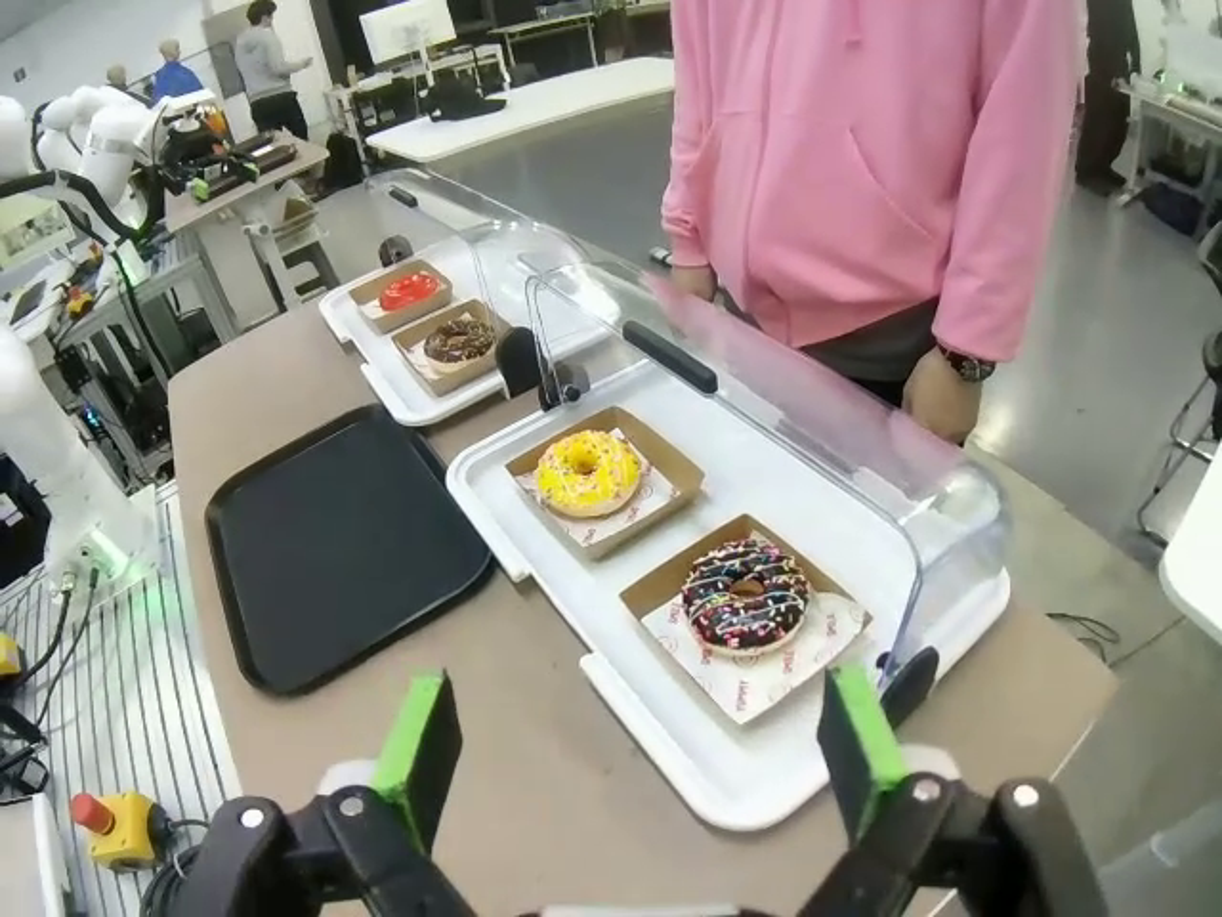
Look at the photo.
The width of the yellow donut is 9 centimetres.
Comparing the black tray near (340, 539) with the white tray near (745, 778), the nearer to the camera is the white tray.
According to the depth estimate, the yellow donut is 61 centimetres from the camera.
